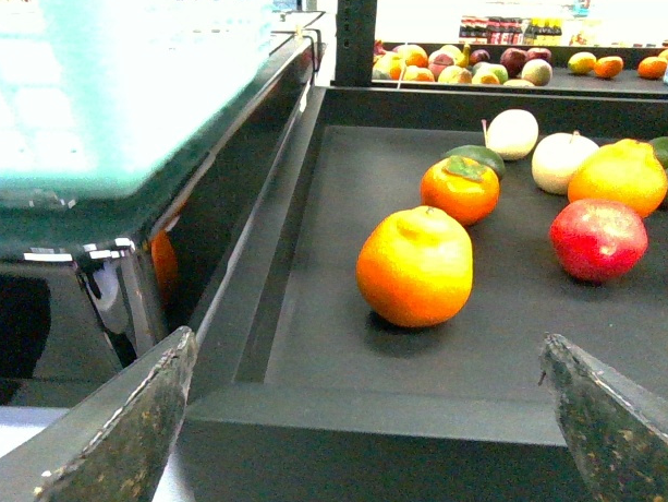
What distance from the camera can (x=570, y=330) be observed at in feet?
1.182

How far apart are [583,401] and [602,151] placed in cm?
53.8

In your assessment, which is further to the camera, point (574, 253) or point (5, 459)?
point (574, 253)

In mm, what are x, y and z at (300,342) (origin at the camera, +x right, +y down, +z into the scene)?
(-26, 70, 335)

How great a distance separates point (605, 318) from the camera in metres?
0.376

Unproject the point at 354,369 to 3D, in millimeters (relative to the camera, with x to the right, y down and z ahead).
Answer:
(15, 85, 314)

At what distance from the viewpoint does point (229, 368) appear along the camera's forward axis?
203 mm

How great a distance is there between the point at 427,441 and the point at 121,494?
132 millimetres

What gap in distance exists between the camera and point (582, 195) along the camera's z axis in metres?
0.510

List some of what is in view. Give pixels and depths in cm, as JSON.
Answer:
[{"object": "teal basket", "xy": [123, 86], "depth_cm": 15.6}, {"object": "big orange", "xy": [413, 264], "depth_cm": 31.4}]

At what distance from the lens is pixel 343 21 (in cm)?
96.6

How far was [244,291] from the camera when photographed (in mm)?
266

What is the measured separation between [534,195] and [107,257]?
58.5 centimetres

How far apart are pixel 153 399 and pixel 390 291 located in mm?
255

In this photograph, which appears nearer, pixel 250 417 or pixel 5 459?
pixel 5 459

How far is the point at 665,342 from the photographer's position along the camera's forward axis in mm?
353

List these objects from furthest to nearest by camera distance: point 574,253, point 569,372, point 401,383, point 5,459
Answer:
point 574,253, point 401,383, point 569,372, point 5,459

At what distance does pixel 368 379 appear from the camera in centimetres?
30.6
